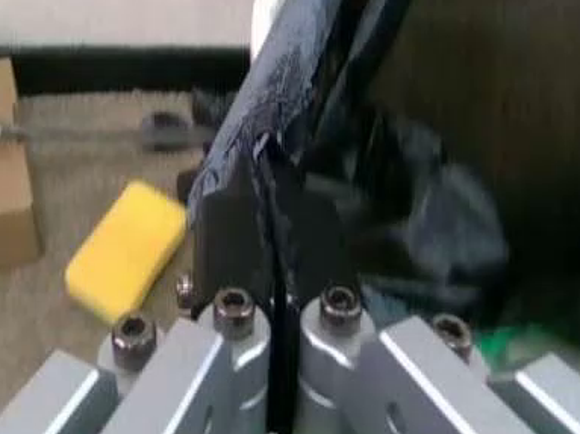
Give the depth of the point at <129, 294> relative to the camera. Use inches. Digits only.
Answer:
16.4
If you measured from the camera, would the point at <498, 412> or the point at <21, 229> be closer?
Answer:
point at <498, 412>
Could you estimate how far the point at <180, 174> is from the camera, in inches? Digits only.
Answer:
20.8
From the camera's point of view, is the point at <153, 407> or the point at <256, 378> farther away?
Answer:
point at <256, 378>
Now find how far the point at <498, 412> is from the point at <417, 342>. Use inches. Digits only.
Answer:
0.5
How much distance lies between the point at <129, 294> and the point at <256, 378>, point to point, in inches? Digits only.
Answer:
14.0
